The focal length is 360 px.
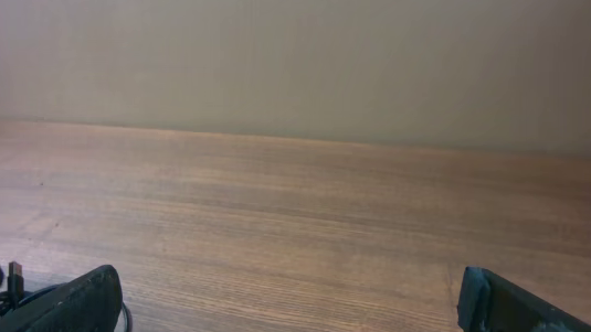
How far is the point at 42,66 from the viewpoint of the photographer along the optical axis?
69.7 cm

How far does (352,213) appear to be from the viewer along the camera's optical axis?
0.438m

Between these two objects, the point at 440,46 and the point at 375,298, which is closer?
the point at 375,298

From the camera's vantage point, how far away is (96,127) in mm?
710

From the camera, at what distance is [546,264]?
35.4 centimetres

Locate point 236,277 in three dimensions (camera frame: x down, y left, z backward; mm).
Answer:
(107, 56, -349)

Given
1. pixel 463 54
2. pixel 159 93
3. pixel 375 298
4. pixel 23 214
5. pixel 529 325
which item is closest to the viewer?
pixel 529 325

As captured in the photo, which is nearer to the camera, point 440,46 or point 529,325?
point 529,325

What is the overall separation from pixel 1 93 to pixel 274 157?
0.627 m

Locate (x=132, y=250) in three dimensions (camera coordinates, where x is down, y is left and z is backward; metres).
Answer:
(0.091, 0.174, -0.384)

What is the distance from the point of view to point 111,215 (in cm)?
44.3

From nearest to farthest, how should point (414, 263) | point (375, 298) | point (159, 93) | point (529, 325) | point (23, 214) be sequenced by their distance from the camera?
1. point (529, 325)
2. point (375, 298)
3. point (414, 263)
4. point (23, 214)
5. point (159, 93)

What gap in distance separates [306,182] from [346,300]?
0.688ft

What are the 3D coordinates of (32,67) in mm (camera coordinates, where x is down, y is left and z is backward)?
(-197, 525, -703)

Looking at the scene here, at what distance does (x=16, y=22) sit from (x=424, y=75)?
0.753 m

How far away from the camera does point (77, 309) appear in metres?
0.077

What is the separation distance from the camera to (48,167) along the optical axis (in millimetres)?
562

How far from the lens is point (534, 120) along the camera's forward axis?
1.843 feet

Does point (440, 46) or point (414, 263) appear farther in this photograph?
point (440, 46)

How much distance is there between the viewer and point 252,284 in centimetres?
34.1

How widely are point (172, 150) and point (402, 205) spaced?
38.4cm

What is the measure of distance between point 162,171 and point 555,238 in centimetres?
51.2

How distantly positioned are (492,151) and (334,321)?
0.428 meters
